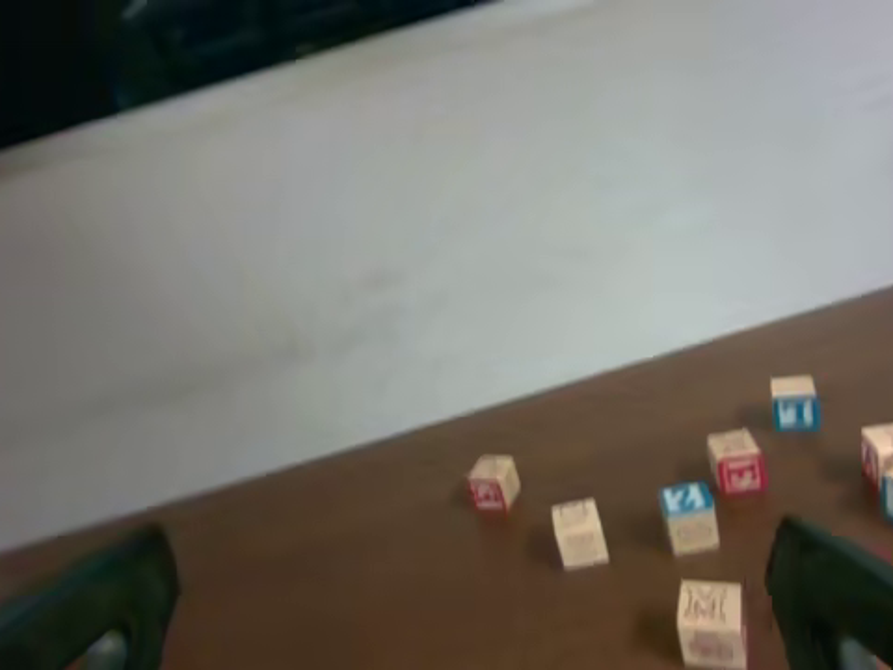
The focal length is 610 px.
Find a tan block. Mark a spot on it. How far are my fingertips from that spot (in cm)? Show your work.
Where the fingertips would meet: at (469, 550), depth: about 9.5 cm
Tan block: at (711, 624), depth: about 30.1 cm
Ahead = object depth - fingertip depth = 30.1 - 9.5 = 20.6 cm
Right of the fingertips: about 11.9 cm
Down from the fingertips: about 11.0 cm
Distance = sqrt(ahead^2 + right^2 + down^2) = sqrt(20.6^2 + 11.9^2 + 11.0^2) = 26.2 cm
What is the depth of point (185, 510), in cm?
63.0
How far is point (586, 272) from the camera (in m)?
0.626
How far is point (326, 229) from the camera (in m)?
0.585
